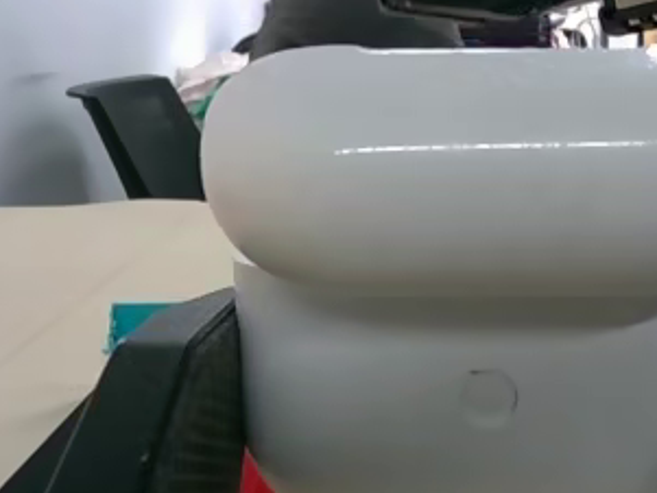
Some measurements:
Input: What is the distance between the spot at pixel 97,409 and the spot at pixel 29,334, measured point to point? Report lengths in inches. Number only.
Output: 15.6
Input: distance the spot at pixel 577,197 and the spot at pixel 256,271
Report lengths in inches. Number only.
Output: 1.3
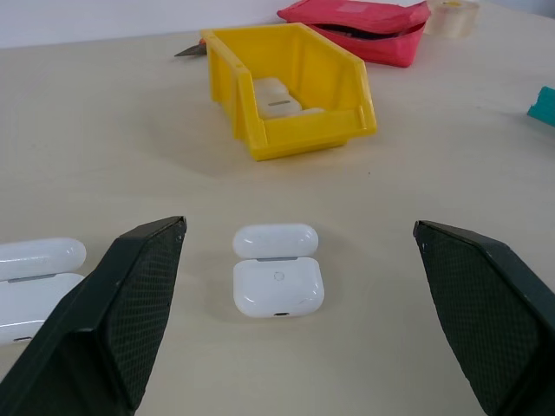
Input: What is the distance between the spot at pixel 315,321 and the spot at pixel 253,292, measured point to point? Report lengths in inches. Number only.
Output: 1.7
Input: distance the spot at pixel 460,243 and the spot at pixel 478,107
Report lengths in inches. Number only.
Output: 16.2
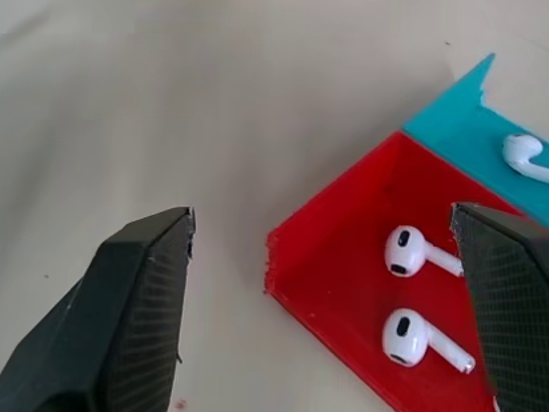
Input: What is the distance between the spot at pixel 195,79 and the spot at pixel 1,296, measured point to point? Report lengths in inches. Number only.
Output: 5.6
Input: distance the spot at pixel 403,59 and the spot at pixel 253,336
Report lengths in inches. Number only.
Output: 7.2
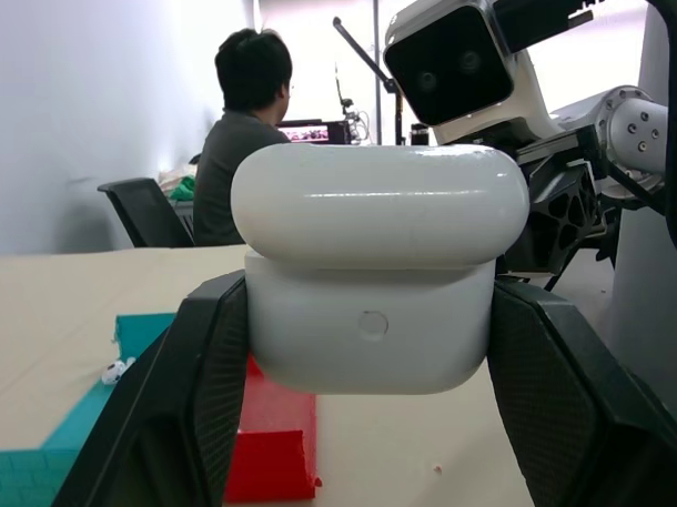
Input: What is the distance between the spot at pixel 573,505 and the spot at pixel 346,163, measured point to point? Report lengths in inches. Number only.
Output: 2.6
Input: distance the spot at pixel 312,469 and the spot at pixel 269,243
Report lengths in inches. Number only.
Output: 6.8
